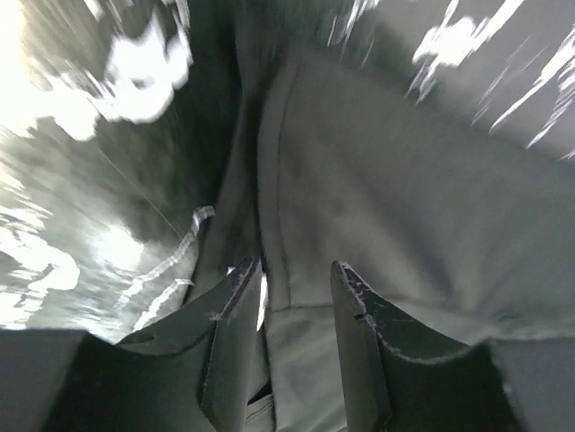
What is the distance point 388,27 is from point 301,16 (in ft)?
0.102

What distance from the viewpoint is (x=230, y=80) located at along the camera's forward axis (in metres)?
0.120

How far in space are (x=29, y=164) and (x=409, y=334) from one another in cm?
11.2

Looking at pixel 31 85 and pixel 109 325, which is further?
pixel 109 325

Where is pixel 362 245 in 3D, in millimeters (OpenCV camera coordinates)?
(34, 13, 173)

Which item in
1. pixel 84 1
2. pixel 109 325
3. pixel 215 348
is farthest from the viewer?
pixel 109 325

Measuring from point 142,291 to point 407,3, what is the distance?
138 mm

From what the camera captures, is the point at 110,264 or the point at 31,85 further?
the point at 110,264

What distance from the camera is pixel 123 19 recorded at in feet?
0.339

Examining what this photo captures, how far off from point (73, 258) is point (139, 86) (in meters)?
0.063

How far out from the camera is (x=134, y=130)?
118 mm

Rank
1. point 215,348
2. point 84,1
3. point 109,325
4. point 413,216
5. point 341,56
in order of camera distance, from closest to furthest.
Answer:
point 215,348
point 84,1
point 341,56
point 109,325
point 413,216

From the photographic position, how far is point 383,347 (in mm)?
69

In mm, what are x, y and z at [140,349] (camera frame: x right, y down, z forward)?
(-24, 22, 65)

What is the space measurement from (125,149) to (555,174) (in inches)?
7.97

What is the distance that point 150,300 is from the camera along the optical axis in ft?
0.500

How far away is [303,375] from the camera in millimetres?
201

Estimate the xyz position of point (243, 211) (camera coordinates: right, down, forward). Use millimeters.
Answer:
(-16, -2, 145)

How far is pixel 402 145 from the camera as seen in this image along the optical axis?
0.507 feet

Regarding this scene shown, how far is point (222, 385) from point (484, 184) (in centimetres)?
15.6

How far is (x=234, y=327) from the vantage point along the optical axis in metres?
0.099

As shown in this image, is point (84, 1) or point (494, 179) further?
point (494, 179)

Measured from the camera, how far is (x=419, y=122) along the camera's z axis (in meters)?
0.151
